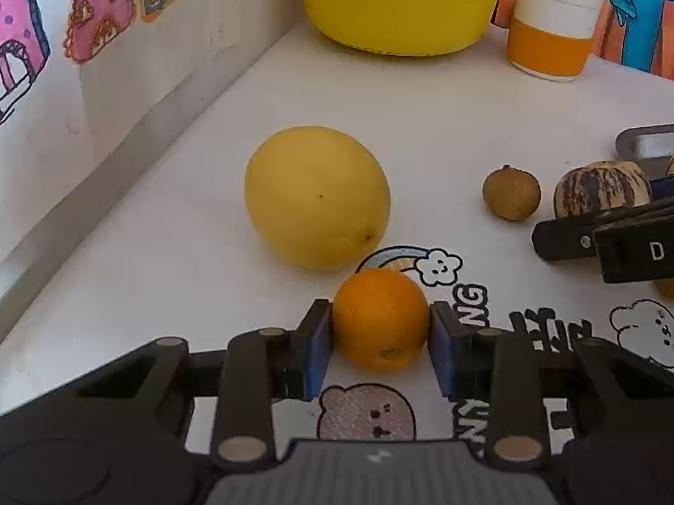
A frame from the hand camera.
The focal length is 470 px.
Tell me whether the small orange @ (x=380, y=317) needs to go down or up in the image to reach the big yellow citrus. up
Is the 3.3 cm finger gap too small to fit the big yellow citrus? Yes.
